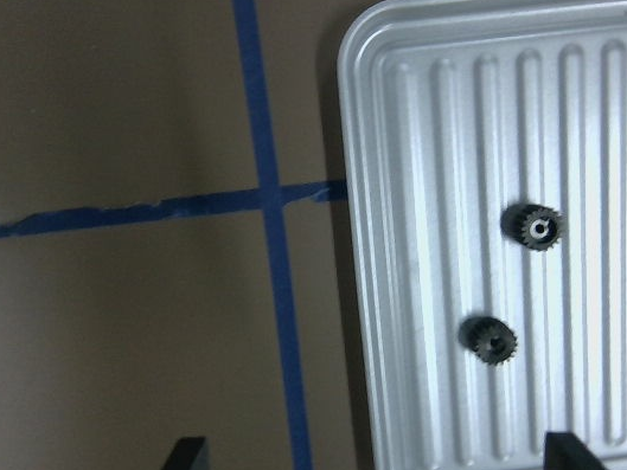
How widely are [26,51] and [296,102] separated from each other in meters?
0.124

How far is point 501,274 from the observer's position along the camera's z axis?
27.3 centimetres

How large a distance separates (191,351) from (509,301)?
6.38 inches

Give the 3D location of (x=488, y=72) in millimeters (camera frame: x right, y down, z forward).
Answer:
(82, -76, 257)

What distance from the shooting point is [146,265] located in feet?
0.890

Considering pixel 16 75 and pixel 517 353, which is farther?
pixel 517 353

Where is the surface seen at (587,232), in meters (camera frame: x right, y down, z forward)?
(0.136, -0.001, 0.270)

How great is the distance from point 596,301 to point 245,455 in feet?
0.649

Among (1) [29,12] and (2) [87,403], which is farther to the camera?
(2) [87,403]

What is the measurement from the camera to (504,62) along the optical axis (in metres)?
0.256

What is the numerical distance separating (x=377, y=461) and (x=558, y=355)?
10.8 cm

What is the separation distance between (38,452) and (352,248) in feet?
0.638

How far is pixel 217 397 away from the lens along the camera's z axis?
0.927 ft

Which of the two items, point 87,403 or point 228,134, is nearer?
point 228,134

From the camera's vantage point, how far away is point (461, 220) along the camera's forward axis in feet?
0.879

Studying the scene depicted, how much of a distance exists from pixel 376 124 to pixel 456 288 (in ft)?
0.296

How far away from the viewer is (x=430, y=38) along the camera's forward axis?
0.254 meters

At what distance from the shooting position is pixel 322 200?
267 millimetres

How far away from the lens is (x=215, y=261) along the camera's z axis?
0.271 m

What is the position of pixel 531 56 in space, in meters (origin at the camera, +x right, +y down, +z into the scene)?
(0.102, -0.083, 0.256)

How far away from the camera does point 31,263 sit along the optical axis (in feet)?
0.888
